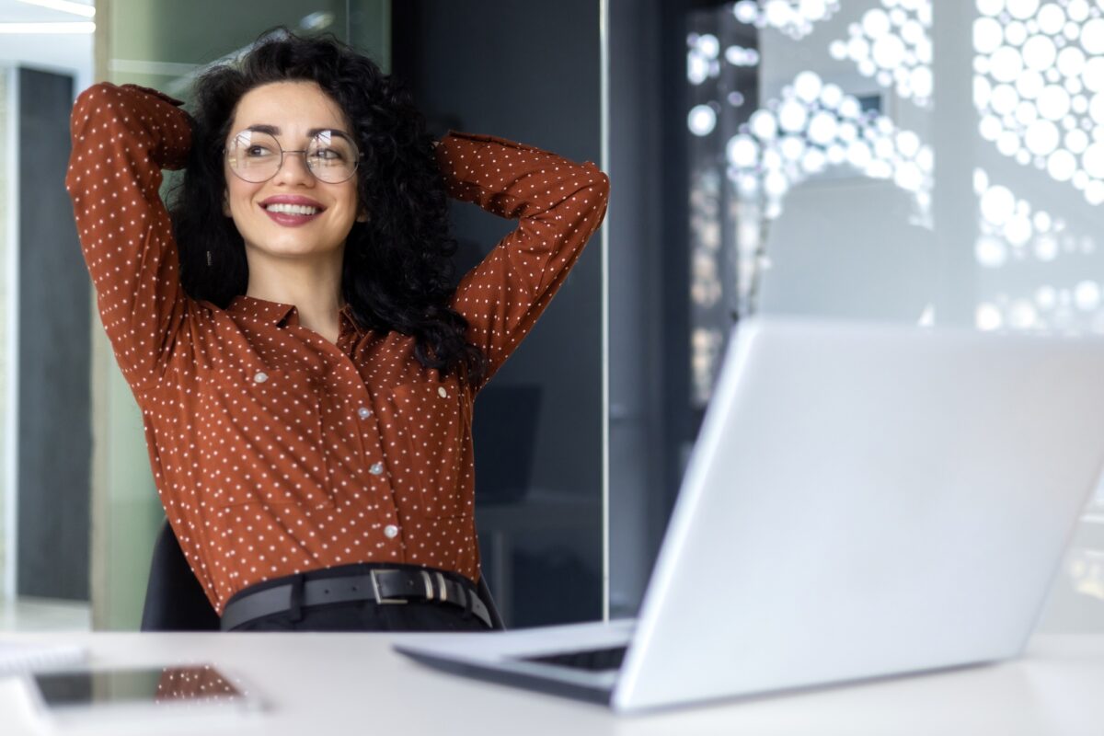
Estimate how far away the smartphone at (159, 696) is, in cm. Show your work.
Opposite edges: (30, 698), (253, 689)
Actual span across the view ≈ 13.9 cm
Apparent span = √((253 − 30)² + (698 − 689)²) = 223 px
Focal length ≈ 1280 px
Depth = focal length × actual span / apparent span = 1280 × 13.9 / 223 = 79.8 cm
